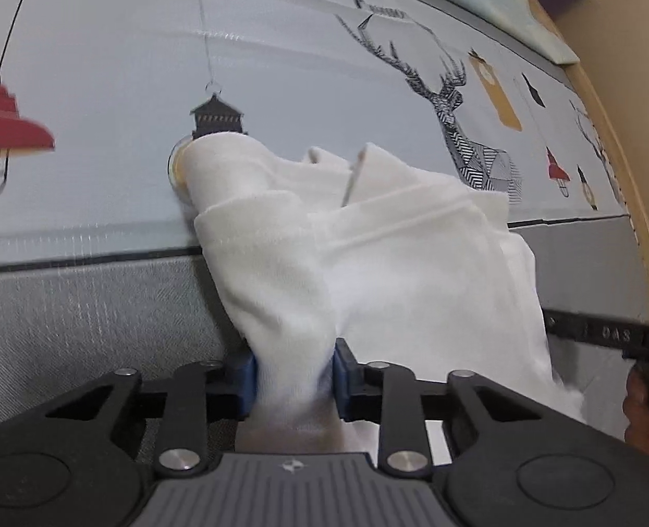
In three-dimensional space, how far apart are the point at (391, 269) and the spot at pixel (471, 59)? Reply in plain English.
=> A string stretched from the point at (391, 269) to the spot at pixel (471, 59) would measure 0.388 metres.
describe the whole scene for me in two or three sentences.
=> a black gripper is at a bunched-up piece of white fabric lying on a flat surface. the surface has a grey area and a pale printed band with a deer, lanterns and other hanging shapes. at the right edge there's part of a hand near another black piece with white lettering on it.
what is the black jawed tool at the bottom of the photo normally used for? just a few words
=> gripping and picking things up
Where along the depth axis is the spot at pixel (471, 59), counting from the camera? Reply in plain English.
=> In this image, the depth of the spot at pixel (471, 59) is roughly 0.427 metres.
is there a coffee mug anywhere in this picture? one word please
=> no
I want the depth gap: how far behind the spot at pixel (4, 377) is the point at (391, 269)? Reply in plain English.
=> The extra depth of the point at (391, 269) over the spot at pixel (4, 377) is 0.081 metres.
